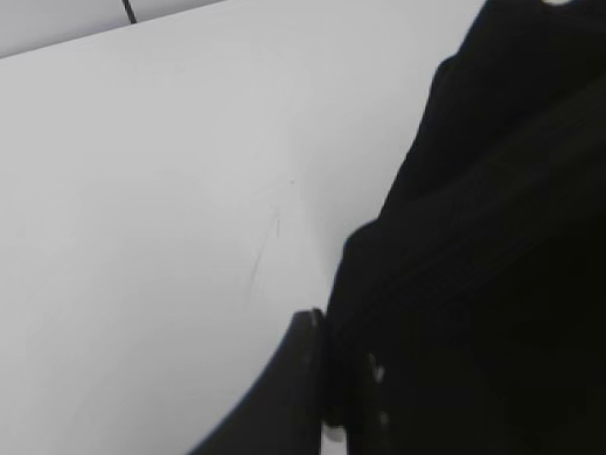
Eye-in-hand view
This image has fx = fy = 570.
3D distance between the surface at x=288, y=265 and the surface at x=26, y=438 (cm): 14.6
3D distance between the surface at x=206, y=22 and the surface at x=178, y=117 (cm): 9.9
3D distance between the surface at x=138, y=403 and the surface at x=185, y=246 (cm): 8.7
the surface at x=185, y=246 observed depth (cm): 32.6
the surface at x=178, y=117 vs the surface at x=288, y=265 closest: surface at x=288, y=265
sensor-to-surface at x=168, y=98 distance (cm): 39.5
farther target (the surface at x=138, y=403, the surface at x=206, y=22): surface at x=206, y=22
